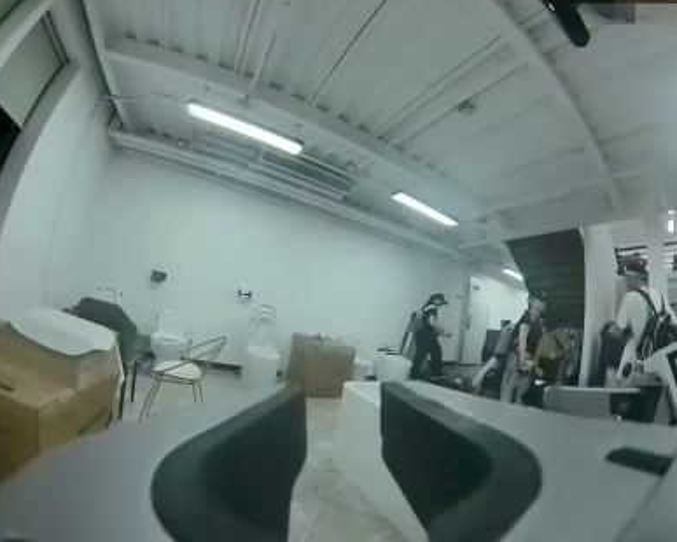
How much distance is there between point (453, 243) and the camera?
5099 mm

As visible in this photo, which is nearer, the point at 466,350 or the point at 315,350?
the point at 315,350

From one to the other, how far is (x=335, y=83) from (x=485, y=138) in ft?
5.276

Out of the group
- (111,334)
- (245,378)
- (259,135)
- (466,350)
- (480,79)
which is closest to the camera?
(111,334)

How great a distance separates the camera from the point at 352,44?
1.578 metres

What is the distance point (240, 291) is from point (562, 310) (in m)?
5.236

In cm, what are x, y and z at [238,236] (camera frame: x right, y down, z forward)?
(-140.5, -47.4, 356.3)

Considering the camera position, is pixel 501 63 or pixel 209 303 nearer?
pixel 501 63

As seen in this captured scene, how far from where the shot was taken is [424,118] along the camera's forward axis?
2.232 meters

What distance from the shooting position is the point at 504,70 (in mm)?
1483

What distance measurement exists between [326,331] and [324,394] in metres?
1.140

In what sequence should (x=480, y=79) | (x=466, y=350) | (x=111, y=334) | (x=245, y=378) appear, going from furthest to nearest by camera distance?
(x=466, y=350)
(x=245, y=378)
(x=480, y=79)
(x=111, y=334)

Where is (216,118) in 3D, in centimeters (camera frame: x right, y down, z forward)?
(-118.1, -145.2, 216.7)

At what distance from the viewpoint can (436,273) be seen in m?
5.326

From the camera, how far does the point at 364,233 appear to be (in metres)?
4.547

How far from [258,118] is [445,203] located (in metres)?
2.872

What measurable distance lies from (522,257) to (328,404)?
4.357m

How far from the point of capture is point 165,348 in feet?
8.082

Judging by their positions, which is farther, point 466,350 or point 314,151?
point 466,350

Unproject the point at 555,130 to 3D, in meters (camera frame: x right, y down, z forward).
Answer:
(2.073, -1.335, 1.877)

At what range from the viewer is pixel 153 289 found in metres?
3.003

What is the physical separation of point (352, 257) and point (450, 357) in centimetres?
317.2

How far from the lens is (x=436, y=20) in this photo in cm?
124.9
